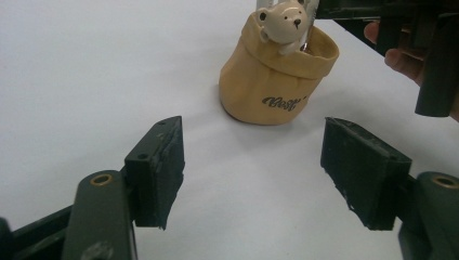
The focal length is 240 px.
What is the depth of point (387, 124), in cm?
29.6
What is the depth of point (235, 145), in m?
0.194
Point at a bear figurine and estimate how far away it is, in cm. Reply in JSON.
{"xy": [283, 18], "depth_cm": 14.3}
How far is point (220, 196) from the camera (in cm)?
15.9
